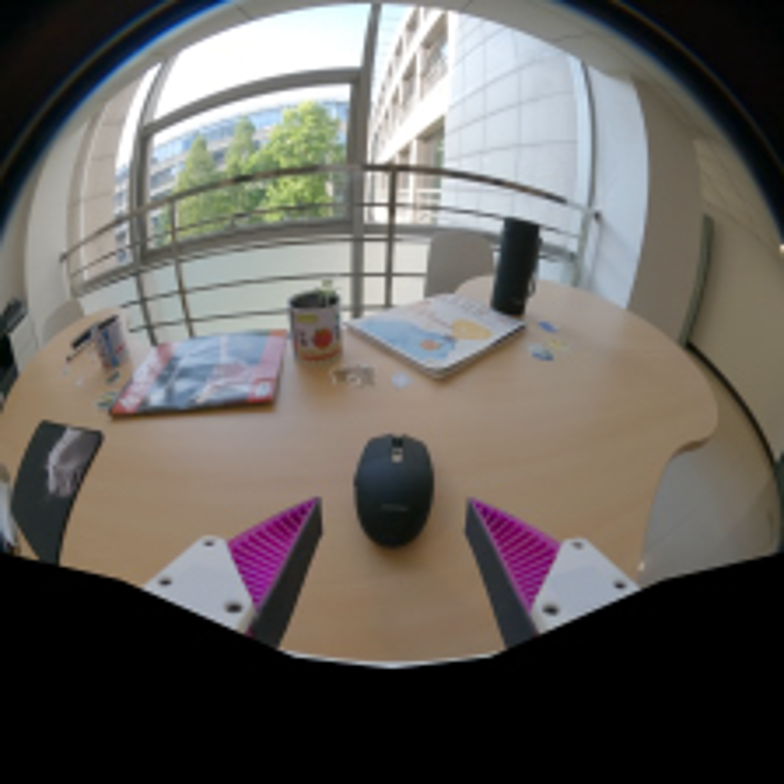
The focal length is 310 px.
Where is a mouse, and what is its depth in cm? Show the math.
Location: (393, 484)
Endpoints: (355, 490), (432, 490)
Apparent span = 432 − 355 = 77 px
True span ≈ 5.8 cm
Depth = focal length × true span / apparent span = 310 × 5.8 / 77 = 23.4 cm
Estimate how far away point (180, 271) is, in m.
1.409
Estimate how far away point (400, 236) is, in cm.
156.1
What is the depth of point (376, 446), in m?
0.267
